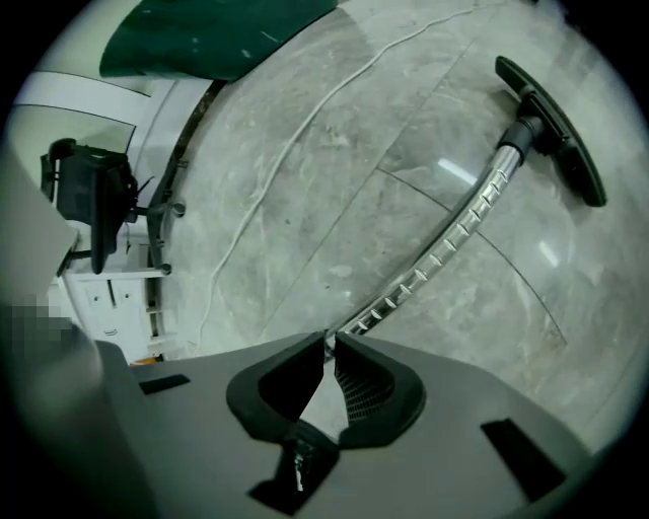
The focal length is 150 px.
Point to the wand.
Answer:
(446, 243)

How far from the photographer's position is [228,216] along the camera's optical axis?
0.339 metres

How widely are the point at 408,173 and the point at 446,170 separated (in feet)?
0.160

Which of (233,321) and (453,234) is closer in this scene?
(453,234)

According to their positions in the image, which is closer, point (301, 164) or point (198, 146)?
point (301, 164)

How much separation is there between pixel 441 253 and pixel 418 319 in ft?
0.262

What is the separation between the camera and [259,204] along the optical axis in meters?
0.283

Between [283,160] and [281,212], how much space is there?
0.107 metres

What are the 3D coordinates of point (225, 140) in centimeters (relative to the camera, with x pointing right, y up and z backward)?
(-34.5, 41.6, -40.0)

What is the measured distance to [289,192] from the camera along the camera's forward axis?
24.8 centimetres

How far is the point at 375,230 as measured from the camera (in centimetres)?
18.4

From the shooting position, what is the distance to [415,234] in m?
0.162

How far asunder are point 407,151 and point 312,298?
24.3 cm

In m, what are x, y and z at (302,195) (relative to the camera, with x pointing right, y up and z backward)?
(-0.035, 0.103, -0.235)

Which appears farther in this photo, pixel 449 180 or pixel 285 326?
pixel 285 326

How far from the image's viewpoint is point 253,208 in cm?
29.2

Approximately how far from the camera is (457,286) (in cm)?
13.7

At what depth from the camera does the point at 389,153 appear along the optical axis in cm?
17.3

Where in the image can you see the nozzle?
(548,102)
